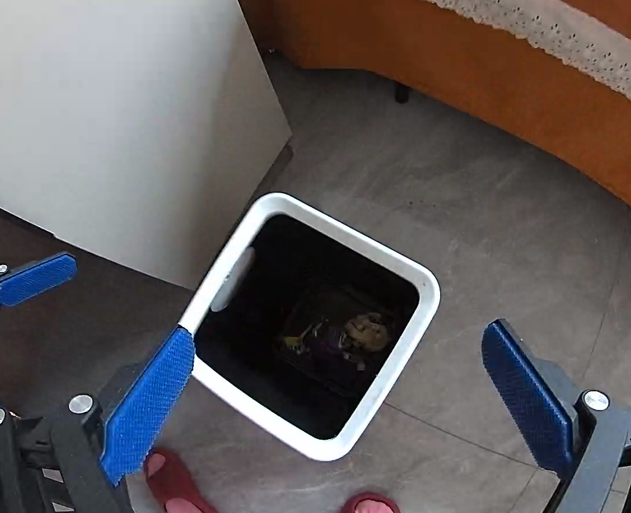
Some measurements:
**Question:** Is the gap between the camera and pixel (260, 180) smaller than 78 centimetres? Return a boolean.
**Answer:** true

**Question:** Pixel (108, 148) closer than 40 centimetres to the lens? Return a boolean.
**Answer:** true

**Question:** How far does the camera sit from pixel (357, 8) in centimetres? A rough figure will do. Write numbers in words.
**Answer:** forty-two centimetres

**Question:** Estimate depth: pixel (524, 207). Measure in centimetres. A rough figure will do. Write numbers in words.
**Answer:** sixty centimetres

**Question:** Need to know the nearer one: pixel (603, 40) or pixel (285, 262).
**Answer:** pixel (603, 40)

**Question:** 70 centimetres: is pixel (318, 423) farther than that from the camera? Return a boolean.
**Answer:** false

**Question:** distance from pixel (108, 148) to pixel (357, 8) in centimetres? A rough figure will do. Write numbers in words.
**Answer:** thirty-eight centimetres

